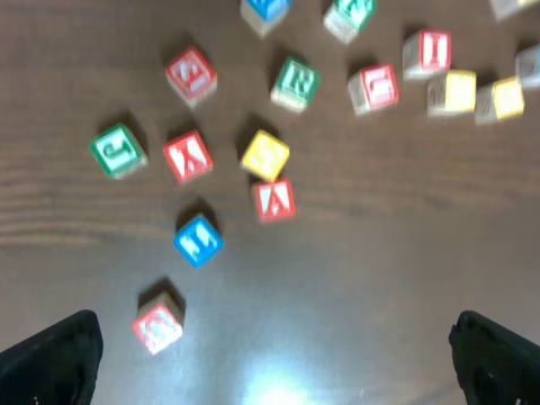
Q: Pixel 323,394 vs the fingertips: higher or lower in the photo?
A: lower
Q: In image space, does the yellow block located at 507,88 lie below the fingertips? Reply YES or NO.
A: NO
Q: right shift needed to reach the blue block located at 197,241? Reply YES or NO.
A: NO
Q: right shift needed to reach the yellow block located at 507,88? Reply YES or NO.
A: YES
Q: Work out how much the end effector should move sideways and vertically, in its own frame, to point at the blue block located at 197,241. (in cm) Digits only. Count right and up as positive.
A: -6.0, -8.3
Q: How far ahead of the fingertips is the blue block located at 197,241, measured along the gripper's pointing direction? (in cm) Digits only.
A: 17.6
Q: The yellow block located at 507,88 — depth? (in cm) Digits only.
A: 33.6
